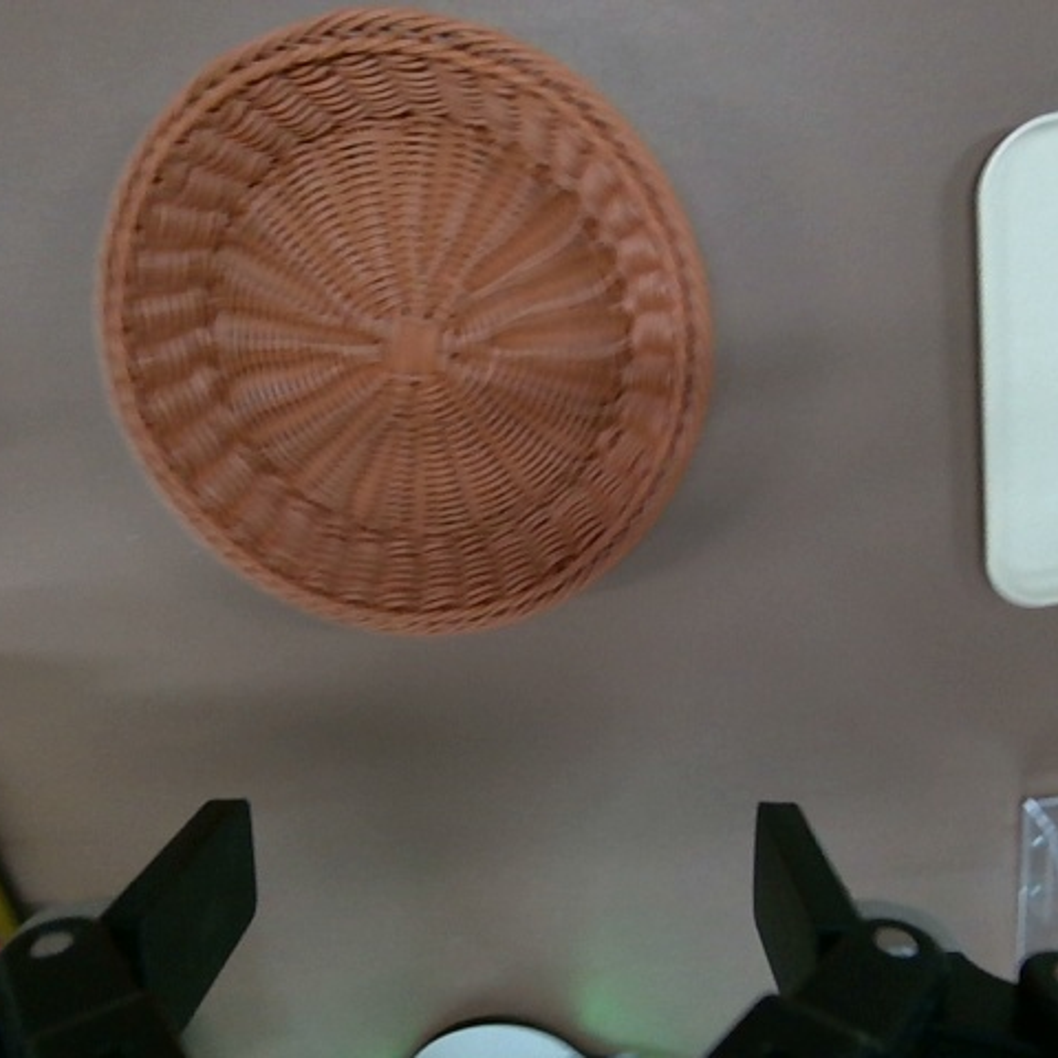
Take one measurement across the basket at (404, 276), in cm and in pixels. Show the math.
True span: about 28.7 cm
Opposite edges: (102, 321), (708, 321)
Apparent span = 708 - 102 = 606 px
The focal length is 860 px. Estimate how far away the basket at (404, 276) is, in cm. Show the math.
Depth = focal length * true span / apparent span = 860 * 28.7 / 606 = 40.7 cm
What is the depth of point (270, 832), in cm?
58.3
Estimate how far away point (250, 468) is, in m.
0.469
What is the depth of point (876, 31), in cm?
40.6
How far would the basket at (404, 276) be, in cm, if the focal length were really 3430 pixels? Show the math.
Depth = focal length * true span / apparent span = 3430 * 28.7 / 606 = 162.4 cm
